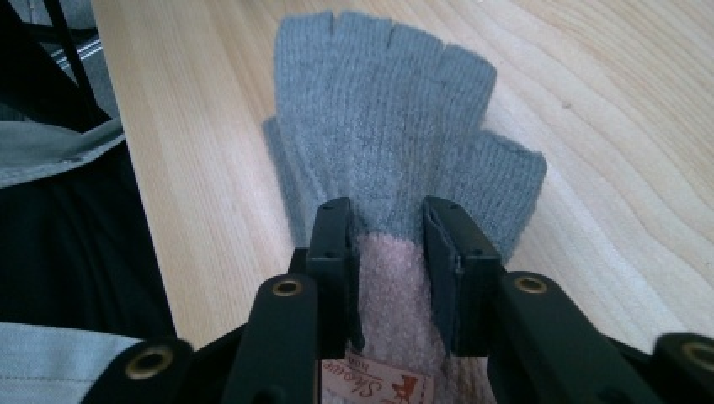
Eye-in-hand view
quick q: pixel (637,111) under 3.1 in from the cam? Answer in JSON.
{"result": false}
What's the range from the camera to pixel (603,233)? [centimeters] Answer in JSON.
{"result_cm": 16.5}
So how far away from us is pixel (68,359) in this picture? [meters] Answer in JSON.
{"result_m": 0.193}
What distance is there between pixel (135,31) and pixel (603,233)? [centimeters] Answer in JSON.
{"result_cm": 31.8}
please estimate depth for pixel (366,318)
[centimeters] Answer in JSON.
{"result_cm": 9.0}
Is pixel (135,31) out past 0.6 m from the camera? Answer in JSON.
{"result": false}
